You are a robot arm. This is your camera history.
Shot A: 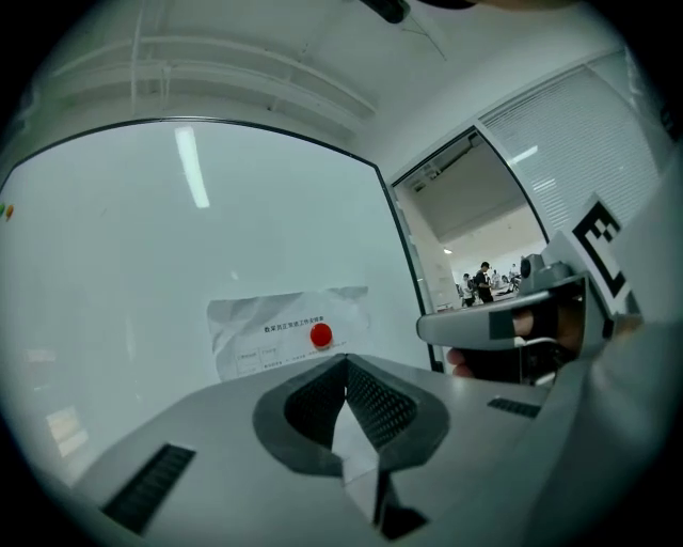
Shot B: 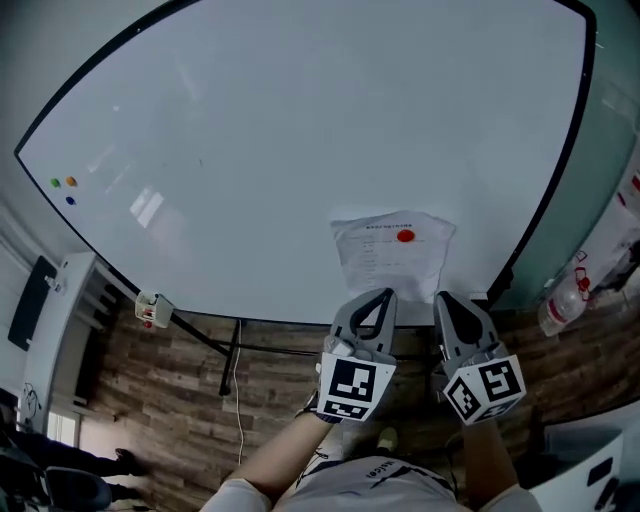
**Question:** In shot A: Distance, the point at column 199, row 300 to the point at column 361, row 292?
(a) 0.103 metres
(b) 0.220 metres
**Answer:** b

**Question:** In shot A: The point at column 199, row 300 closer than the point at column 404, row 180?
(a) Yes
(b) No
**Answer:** a

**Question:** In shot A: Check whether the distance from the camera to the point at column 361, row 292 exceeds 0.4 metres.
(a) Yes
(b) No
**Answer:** b

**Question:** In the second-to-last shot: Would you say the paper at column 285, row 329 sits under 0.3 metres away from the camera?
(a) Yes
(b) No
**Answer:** a

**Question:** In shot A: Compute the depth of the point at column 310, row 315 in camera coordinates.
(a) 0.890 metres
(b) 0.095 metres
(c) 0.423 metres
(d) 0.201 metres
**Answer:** d

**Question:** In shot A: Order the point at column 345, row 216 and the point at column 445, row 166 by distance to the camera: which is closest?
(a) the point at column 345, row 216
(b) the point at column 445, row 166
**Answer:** a

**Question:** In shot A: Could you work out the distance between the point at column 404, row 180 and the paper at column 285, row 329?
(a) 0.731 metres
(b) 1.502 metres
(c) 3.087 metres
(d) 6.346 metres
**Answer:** b

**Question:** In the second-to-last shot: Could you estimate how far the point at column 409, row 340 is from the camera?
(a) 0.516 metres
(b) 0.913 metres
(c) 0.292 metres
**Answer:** c

